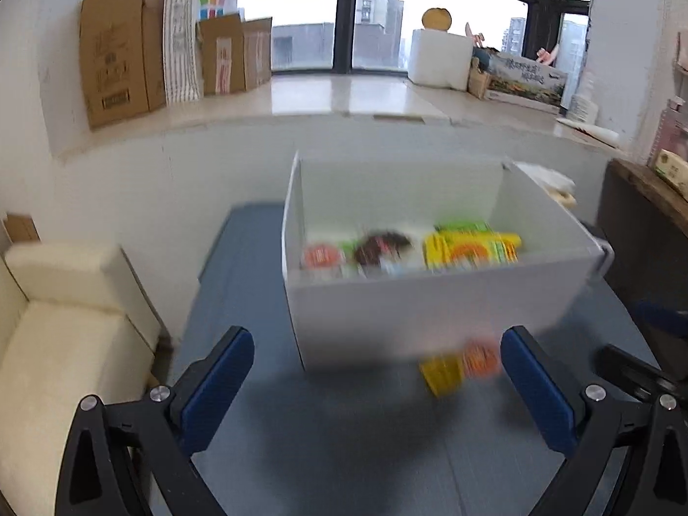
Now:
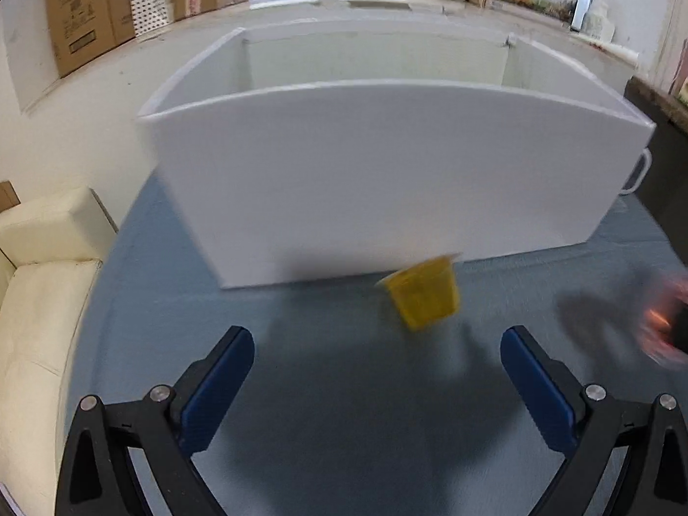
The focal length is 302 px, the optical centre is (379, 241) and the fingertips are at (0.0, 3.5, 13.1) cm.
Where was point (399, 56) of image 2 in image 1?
[417, 183]
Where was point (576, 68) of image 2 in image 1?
[556, 192]
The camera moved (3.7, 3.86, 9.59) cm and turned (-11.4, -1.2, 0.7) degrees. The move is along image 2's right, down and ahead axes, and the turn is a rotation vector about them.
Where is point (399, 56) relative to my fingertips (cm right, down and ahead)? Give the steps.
Match in image 1: (417, 183)
Lens distortion: too large to triangulate
Depth by eye ≈ 26.3 cm
Right of the camera ≈ 2.0 cm
Down from the camera ≈ -18.6 cm
From the fingertips = (right, down, depth) - fingertips = (2.0, -18.6, 26.3) - (0.0, 3.5, 13.1) = (2.0, -22.1, 13.2) cm
If I closed now, would that point be between the fingertips? no
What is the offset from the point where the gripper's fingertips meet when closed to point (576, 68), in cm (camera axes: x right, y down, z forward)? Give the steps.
Match in image 1: (556, 192)
Lens distortion: too large to triangulate
Depth by eye ≈ 18.2 cm
Right of the camera ≈ 16.7 cm
Down from the camera ≈ -14.5 cm
From the fingertips = (right, down, depth) - fingertips = (16.7, -14.5, 18.2) - (0.0, 3.5, 13.1) = (16.7, -18.0, 5.1) cm
If I closed now, would that point be between the fingertips? no
